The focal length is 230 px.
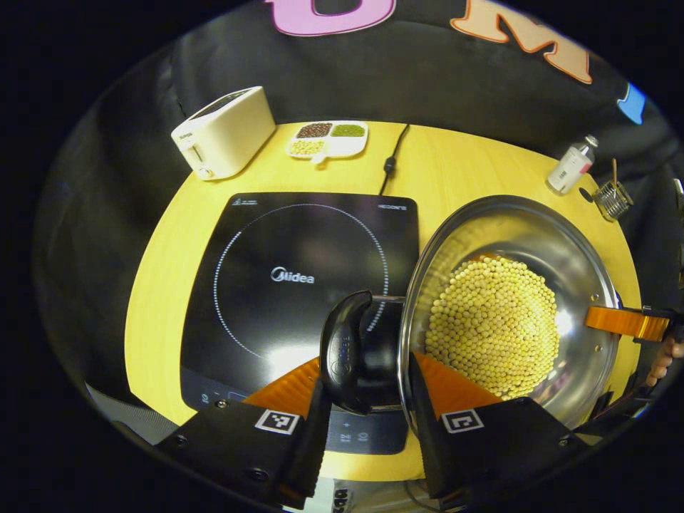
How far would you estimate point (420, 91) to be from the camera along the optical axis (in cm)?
33.4

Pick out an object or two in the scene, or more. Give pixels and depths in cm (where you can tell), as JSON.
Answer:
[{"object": "cream toaster", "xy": [225, 132], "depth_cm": 30.2}, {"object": "black induction cooktop", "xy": [286, 242], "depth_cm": 25.5}, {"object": "steel pot", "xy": [578, 271]}, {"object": "wire holder", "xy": [612, 199]}, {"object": "round yellow table", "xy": [457, 164], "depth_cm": 34.9}, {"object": "bottle", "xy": [571, 165]}]

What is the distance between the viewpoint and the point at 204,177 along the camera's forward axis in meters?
0.36

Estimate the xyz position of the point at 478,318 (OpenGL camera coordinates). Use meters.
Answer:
(0.112, -0.060, -0.158)

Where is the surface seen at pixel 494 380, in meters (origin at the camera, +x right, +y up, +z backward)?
(0.124, -0.120, -0.132)

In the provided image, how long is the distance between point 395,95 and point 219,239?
0.46 metres

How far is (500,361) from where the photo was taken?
0.459 ft

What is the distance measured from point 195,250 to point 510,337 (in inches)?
16.97

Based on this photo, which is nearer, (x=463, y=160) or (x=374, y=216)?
(x=374, y=216)

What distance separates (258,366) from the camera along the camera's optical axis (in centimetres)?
19.3

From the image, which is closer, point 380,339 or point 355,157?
point 380,339

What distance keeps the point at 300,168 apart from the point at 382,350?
13.99 inches

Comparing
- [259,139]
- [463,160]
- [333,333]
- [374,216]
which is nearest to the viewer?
[333,333]

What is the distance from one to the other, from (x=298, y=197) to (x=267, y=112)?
329mm

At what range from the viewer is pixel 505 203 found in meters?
0.14

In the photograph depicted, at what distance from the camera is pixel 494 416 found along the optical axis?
0.156 ft

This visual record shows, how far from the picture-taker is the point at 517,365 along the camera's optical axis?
0.442 feet

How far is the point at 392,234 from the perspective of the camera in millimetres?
245
